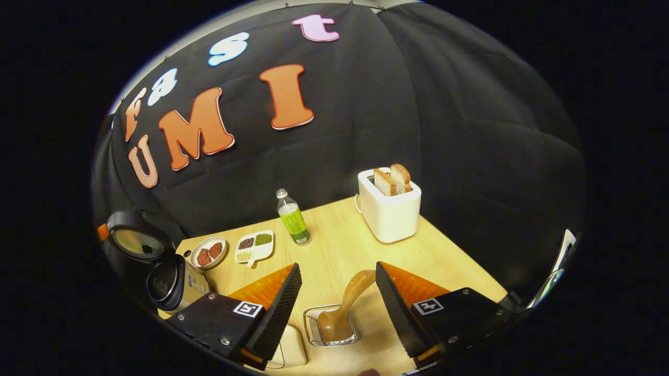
**Estimate the true distance between point [292, 260] and point [431, 117].**
0.851 m.

**Let me know the depth of point [293, 248].**
0.496 m.

**I want to know how far point [230, 118] is from the camera.**
0.490 m.

**How far away from the viewer does point [284, 146] sit?**
0.602 m.

**which of point [208, 274] and point [431, 117] does the camera see from farther away**
Point [431, 117].

